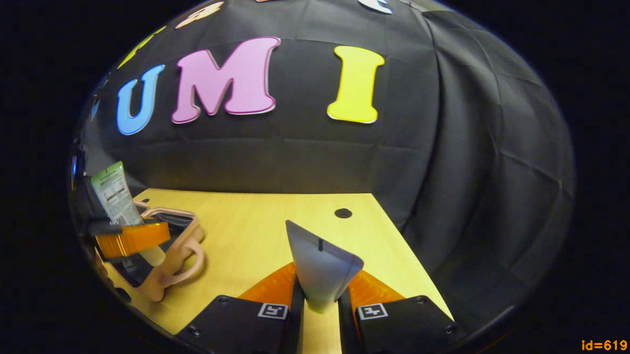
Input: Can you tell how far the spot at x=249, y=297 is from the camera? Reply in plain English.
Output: Around 67 mm.
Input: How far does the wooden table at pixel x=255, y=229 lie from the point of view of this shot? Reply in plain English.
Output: It's about 428 mm away.
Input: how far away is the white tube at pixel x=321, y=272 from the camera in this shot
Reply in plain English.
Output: That's 75 mm.
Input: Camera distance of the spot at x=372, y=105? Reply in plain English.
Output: The depth is 487 mm.
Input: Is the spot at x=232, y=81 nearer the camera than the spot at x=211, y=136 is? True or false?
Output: True.
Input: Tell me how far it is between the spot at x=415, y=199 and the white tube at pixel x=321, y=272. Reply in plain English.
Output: The distance is about 770 mm.
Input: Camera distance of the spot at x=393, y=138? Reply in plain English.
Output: It's about 548 mm away.
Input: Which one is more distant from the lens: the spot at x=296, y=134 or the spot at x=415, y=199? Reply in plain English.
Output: The spot at x=415, y=199 lies farther out.
